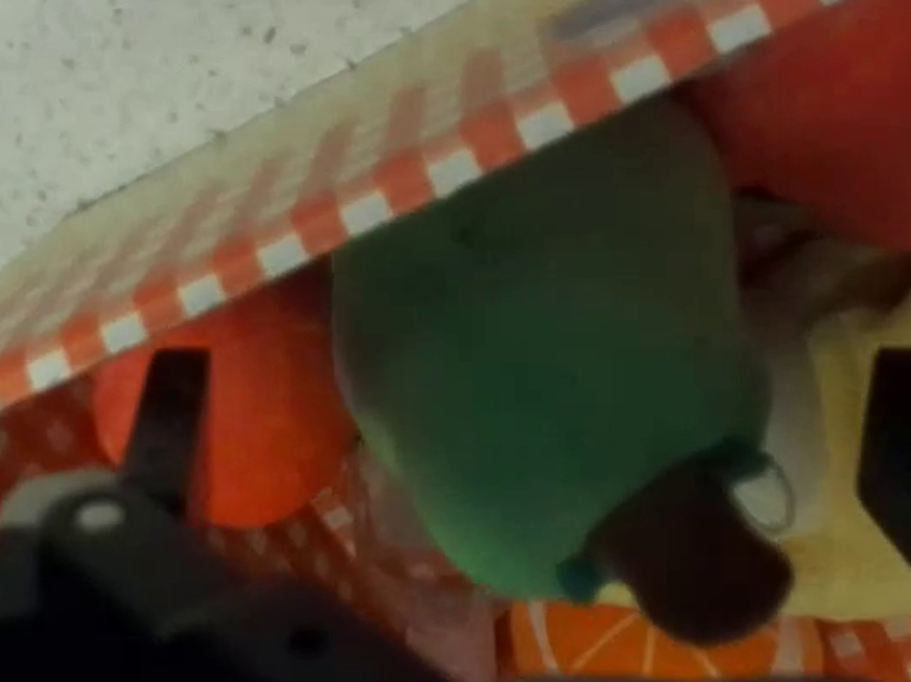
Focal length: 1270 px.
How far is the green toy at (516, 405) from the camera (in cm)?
16.5
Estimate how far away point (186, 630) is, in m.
0.094
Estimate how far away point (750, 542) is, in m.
0.132
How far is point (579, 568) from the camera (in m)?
0.146
